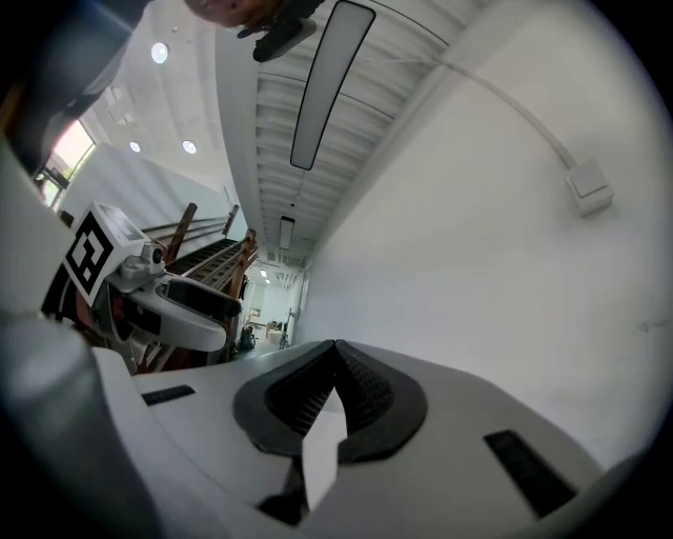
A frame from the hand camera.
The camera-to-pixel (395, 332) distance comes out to 58.8 centimetres.
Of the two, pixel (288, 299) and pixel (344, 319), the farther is pixel (288, 299).
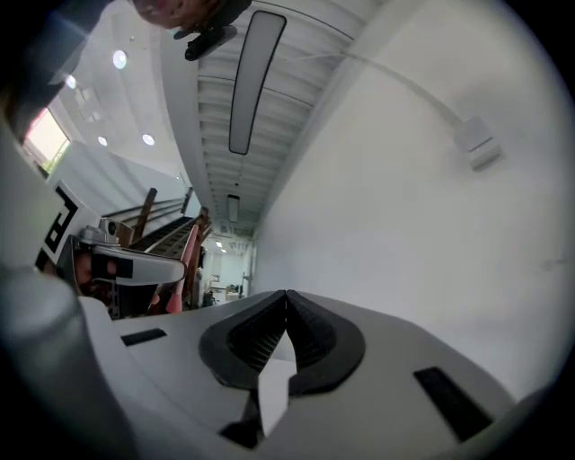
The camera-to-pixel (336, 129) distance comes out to 63.3 centimetres.
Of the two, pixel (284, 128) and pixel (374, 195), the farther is pixel (284, 128).
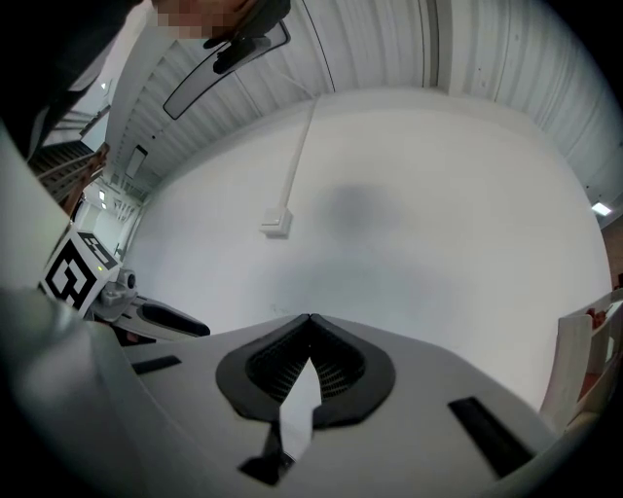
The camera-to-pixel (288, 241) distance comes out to 45.0 centimetres.
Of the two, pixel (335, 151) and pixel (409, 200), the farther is pixel (335, 151).
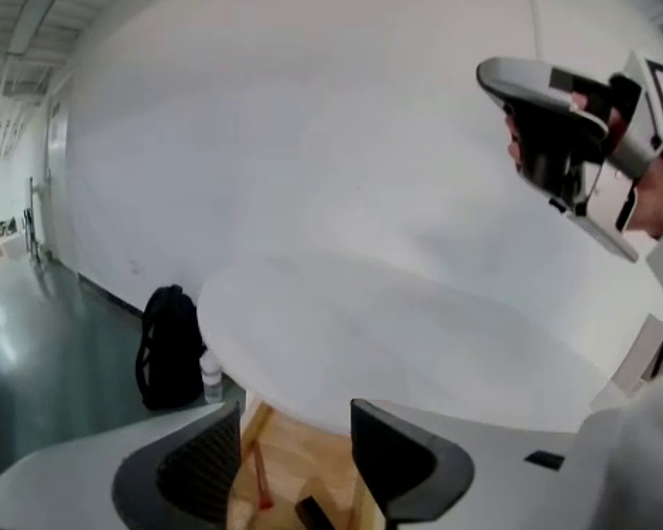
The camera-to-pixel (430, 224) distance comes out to 64.7 centimetres.
